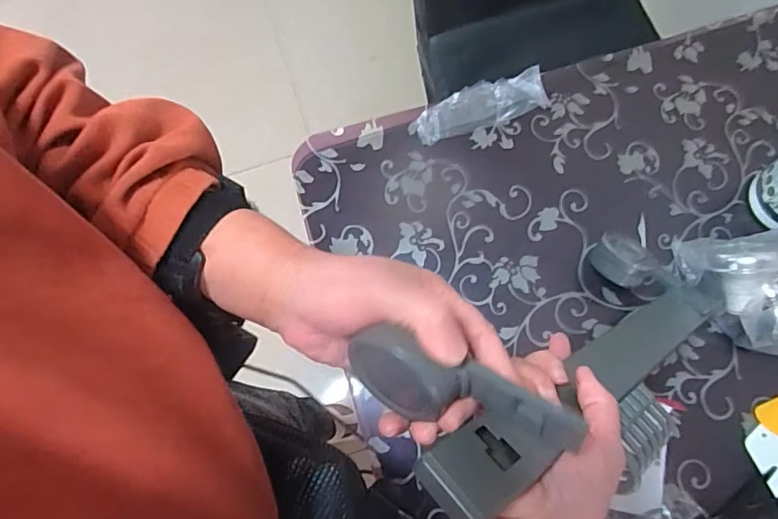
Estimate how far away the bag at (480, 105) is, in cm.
59.1
